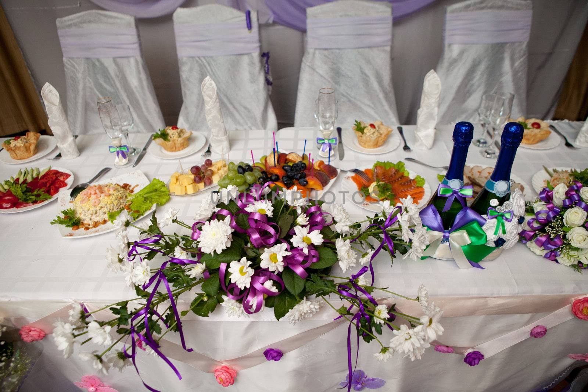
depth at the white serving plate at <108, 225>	1.17 m
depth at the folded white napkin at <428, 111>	1.42 m
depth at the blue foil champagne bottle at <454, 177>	1.00 m
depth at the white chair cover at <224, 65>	1.98 m
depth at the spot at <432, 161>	1.38 m
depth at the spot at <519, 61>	1.99 m
